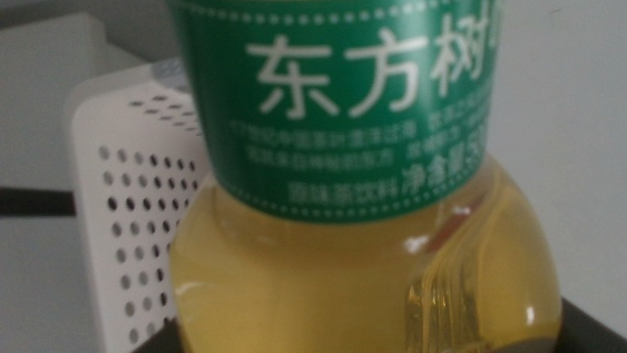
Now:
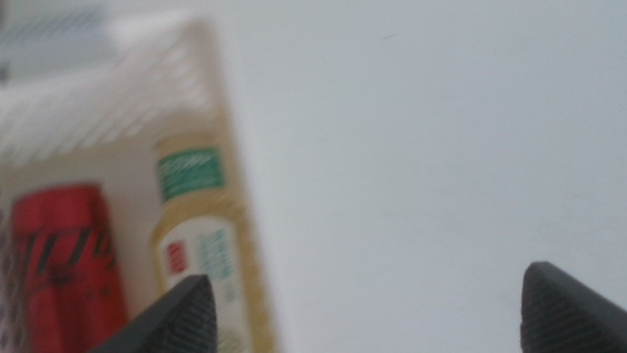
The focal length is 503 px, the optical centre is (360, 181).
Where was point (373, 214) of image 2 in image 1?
[550, 191]
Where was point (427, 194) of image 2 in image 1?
[614, 171]
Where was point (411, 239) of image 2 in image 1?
[592, 220]
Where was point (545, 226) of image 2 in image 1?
out of view
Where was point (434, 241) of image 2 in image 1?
[619, 223]
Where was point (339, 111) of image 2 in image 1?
[517, 78]
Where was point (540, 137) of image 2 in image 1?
out of view
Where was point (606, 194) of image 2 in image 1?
out of view
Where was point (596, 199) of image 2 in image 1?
out of view
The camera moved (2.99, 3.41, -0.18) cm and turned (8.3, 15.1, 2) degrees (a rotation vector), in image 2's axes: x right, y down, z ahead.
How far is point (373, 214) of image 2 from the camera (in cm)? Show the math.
Same point in image 1: (550, 191)
Lens distortion: small
Corrected for the turn = (550, 191) rotated by (-8.3, -15.1, -2) degrees = (412, 258)
Shift in y = 258 − 214 = 44 px
Pixels from centre = 258 − 181 = 77 px
Depth = (focal length × move down − pixels from centre × move ahead) ÷ shift = (503 × 3.41 − 77 × (-0.18)) ÷ 44 = (1715.23 − (-13.86)) ÷ 44 = 1729.09 ÷ 44 = 39.3 cm
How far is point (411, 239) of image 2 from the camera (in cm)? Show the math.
Same point in image 1: (592, 220)
Lens distortion: small
Corrected for the turn = (592, 220) rotated by (-8.3, -15.1, -2) degrees = (451, 283)
Shift in y = 283 − 239 = 44 px
Pixels from centre = 283 − 181 = 102 px
Depth = (focal length × move down − pixels from centre × move ahead) ÷ shift = (503 × 3.41 − 102 × (-0.18)) ÷ 44 = (1715.23 − (-18.36)) ÷ 44 = 1733.59 ÷ 44 = 39.4 cm
